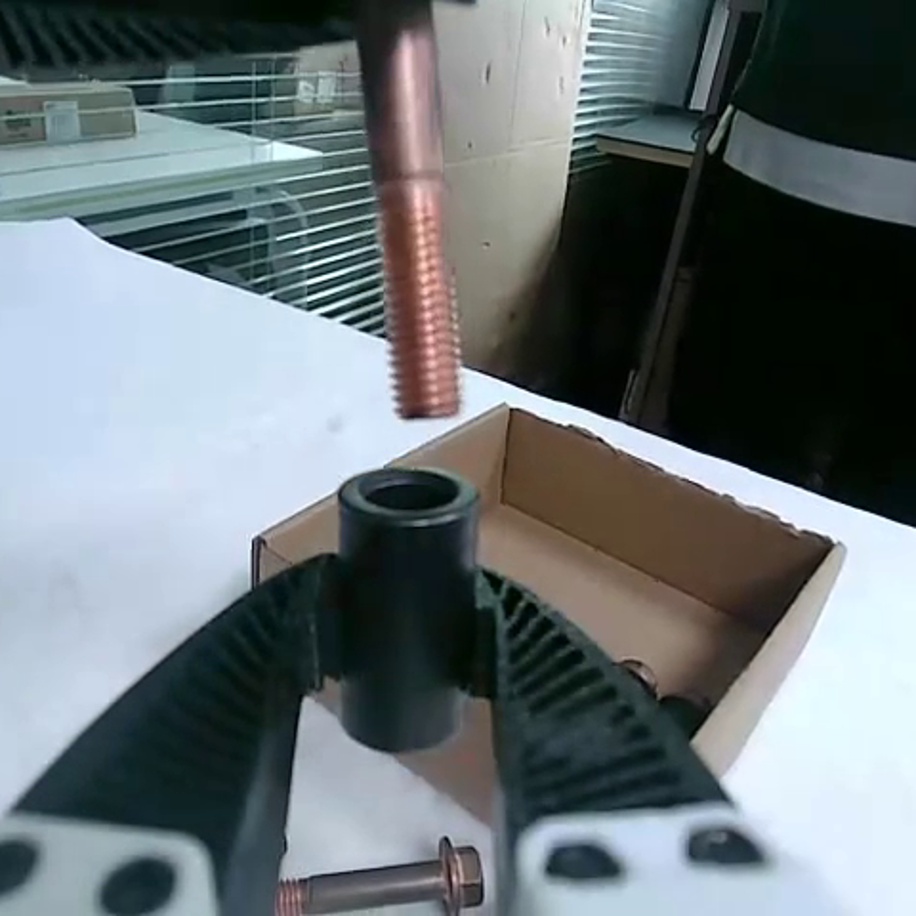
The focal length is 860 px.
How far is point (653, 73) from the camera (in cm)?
155.9
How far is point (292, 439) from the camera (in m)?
0.45
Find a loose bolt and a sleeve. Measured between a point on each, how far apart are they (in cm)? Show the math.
Loose bolt: at (378, 888), depth ≈ 23.4 cm
Sleeve: at (409, 602), depth ≈ 12.2 cm
Offset across the image ≈ 9.7 cm
Depth offset = 23.4 − 12.2 = 11.2 cm
Total distance = √(offset across the image² + depth offset²) = √(9.7² + 11.2²) = 14.8 cm
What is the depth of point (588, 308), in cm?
160.0
